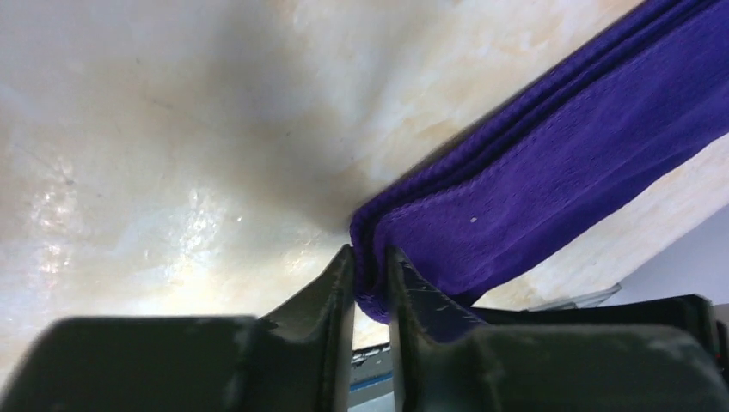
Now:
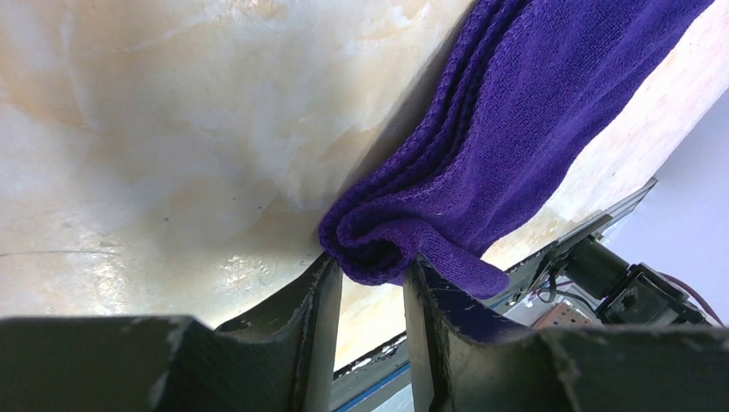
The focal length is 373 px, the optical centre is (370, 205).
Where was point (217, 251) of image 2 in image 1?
[296, 187]
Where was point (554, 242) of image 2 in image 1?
[525, 310]
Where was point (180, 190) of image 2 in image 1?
[308, 115]
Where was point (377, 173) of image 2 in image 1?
[446, 171]
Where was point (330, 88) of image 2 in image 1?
[451, 80]
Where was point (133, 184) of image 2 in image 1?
[281, 93]
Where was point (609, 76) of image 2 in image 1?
[638, 163]
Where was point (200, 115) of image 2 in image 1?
[360, 57]
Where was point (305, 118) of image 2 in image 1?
[422, 96]
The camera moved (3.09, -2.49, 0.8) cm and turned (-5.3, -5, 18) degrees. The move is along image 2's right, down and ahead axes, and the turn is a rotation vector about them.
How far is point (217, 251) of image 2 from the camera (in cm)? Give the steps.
In image 1: (296, 187)
Lens distortion: small
With the camera's turn undone = (296, 187) rotated by (5.3, 5, -18) degrees = (321, 172)
Parallax in x = 321 - 217 = 104 px
Pixels from centre = 321 - 370 = -49 px
Depth = (focal length * move right - pixels from centre * move ahead) / parallax = (373 * 3.09 - (-49) * 0.8) / 104 = (1152.57 - (-39.2)) / 104 = 1191.77 / 104 = 11.5 cm
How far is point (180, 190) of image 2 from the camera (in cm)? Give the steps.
In image 1: (308, 115)
Lens distortion: small
With the camera's turn undone = (308, 115) rotated by (5.3, 5, -18) degrees = (309, 99)
Parallax in x = 309 - 180 = 129 px
Pixels from centre = 309 - 370 = -61 px
Depth = (focal length * move right - pixels from centre * move ahead) / parallax = (373 * 3.09 - (-61) * 0.8) / 129 = (1152.57 - (-48.8)) / 129 = 1201.37 / 129 = 9.3 cm
